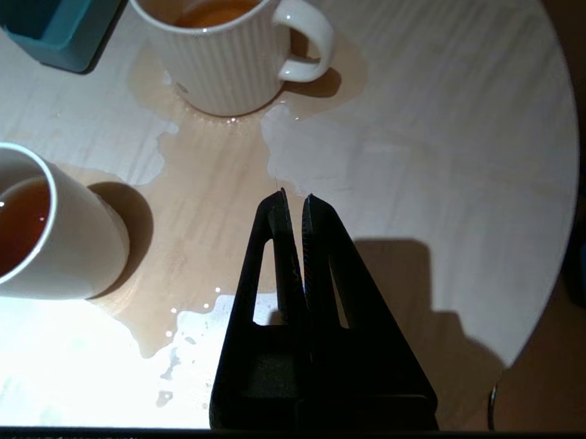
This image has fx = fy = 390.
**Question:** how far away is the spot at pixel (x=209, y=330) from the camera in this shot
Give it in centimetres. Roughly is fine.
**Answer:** Roughly 26 centimetres.

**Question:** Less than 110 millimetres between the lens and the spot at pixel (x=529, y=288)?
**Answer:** No.

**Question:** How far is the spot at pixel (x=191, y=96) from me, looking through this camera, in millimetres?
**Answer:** Roughly 276 millimetres.

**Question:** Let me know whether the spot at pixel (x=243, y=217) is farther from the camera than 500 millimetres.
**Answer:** No.

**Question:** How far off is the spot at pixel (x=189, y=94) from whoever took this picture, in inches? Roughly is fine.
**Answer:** Roughly 11 inches.

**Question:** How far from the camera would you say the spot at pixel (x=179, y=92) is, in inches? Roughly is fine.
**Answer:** Roughly 11 inches.

